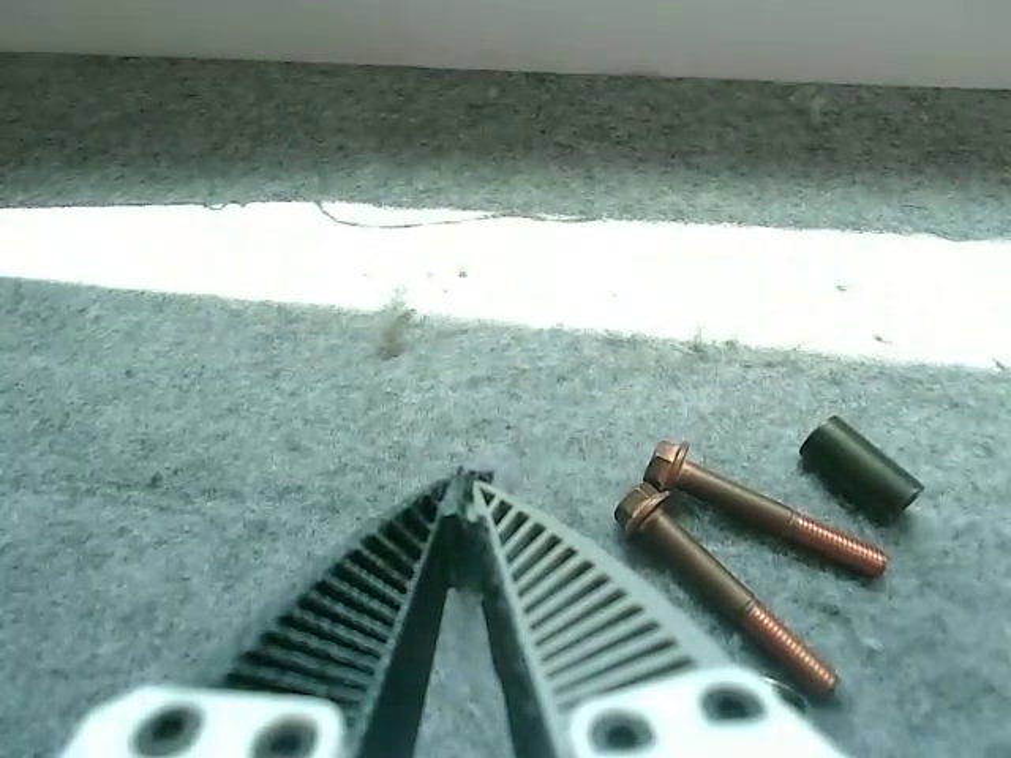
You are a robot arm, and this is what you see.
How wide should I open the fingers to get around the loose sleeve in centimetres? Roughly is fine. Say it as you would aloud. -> Two centimetres
